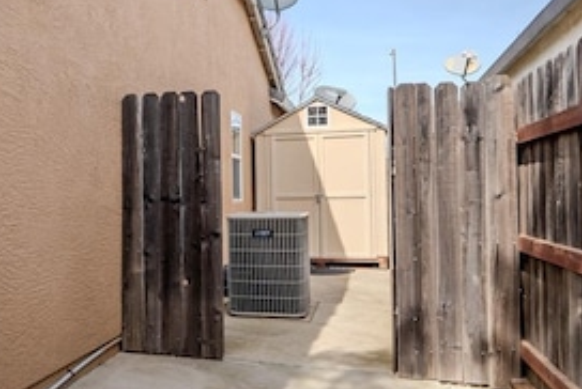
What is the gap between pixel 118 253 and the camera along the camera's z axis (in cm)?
454

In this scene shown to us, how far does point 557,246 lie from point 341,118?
7348 mm

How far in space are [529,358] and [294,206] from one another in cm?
670

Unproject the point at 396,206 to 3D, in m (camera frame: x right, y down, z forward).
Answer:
(0.78, 0.09, 4.30)

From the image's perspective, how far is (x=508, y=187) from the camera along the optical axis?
4.04m

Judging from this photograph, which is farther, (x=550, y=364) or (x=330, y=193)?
(x=330, y=193)

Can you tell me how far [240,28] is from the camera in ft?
33.7

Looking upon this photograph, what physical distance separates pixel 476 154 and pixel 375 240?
616 centimetres

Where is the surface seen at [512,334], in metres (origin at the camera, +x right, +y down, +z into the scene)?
(1.51, 0.99, 4.02)

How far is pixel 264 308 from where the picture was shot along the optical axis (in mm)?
6179

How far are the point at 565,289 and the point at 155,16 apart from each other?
471cm

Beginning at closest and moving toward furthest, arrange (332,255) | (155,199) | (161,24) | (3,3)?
(3,3) < (155,199) < (161,24) < (332,255)

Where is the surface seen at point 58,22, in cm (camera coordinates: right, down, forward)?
(-177, -130, 374)

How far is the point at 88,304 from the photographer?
4035 mm

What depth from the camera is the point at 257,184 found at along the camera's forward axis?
1032cm

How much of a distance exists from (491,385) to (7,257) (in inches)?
138

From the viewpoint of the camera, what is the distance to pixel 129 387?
376 cm

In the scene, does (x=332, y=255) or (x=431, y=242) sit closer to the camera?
(x=431, y=242)

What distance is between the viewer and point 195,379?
13.1 feet

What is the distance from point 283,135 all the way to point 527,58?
4227mm

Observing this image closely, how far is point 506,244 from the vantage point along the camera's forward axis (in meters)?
4.05

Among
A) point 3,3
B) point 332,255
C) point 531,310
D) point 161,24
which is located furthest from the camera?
point 332,255

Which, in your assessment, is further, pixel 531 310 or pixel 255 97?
pixel 255 97
